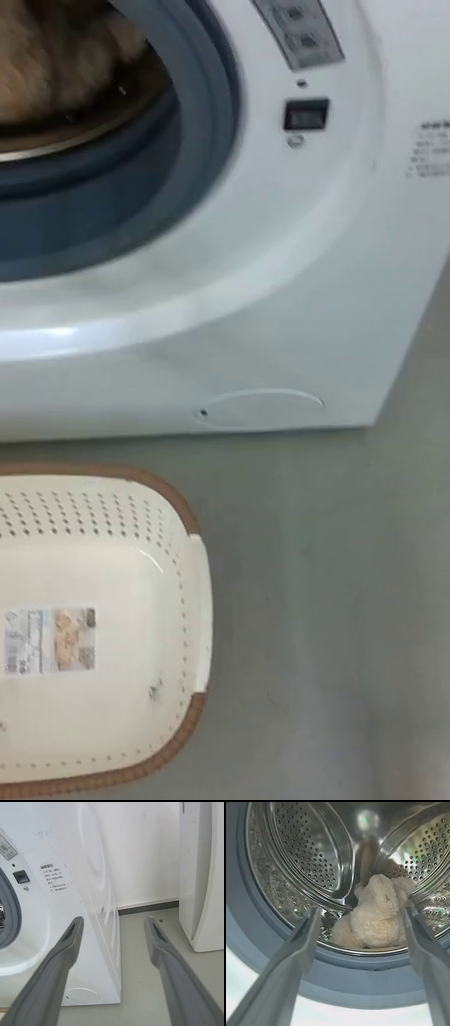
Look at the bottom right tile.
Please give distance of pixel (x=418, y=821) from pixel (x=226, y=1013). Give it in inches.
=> Around 21.1 inches.
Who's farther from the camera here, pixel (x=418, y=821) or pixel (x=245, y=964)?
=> Pixel (x=418, y=821).
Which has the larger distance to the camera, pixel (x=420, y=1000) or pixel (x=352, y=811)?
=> Pixel (x=352, y=811).
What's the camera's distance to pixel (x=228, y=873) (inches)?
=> Around 8.2 inches.
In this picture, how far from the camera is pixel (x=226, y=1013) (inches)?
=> Around 11.0 inches.
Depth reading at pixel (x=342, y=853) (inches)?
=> Around 20.8 inches.
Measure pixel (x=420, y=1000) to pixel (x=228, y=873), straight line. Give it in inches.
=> Around 10.2 inches.
